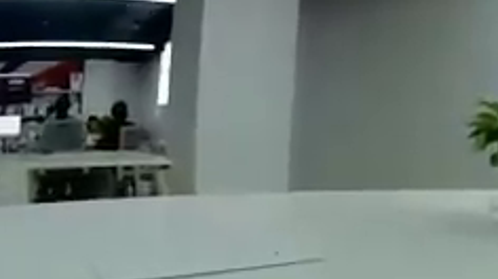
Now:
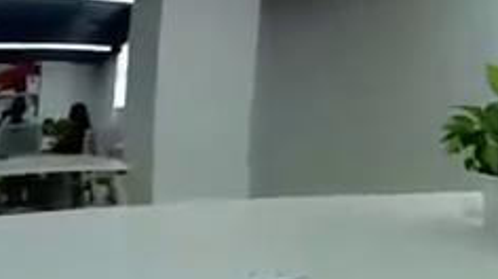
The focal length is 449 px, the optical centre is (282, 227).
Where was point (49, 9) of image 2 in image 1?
[91, 9]
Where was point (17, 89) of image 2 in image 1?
[61, 87]
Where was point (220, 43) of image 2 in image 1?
[260, 43]
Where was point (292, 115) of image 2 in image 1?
[332, 114]
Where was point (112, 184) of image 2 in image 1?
[155, 179]
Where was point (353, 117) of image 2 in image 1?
[392, 116]
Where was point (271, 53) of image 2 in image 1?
[311, 53]
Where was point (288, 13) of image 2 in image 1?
[324, 14]
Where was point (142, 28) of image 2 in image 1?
[183, 28]
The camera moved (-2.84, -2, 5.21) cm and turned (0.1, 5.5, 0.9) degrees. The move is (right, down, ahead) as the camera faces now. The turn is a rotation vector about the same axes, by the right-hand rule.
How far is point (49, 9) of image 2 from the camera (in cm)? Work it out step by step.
Same point in image 1: (91, 9)
Lens distortion: too large to triangulate
Estimated depth ≈ 449.4 cm
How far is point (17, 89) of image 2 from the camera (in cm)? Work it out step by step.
Same point in image 1: (61, 87)
Lens distortion: too large to triangulate
Estimated depth ≈ 465.7 cm
